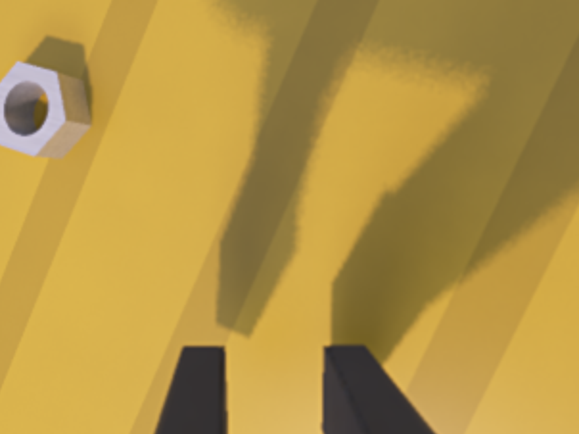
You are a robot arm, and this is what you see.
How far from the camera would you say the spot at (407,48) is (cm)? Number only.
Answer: 10.4
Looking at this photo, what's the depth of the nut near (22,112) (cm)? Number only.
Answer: 11.9
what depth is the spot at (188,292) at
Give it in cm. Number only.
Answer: 11.6
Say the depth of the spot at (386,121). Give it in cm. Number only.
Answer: 10.5
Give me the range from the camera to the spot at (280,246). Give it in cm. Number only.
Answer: 11.1
